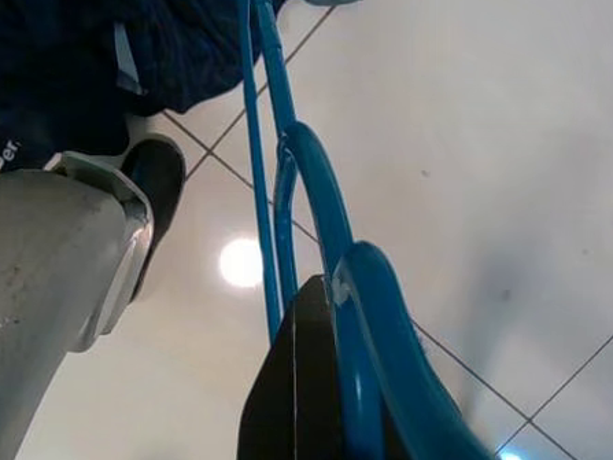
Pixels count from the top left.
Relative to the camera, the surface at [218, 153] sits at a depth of 62.1 centimetres.
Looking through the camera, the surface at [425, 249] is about 69.5 centimetres away.
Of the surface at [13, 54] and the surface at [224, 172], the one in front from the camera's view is the surface at [13, 54].
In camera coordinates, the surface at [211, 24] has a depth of 55.0 centimetres.
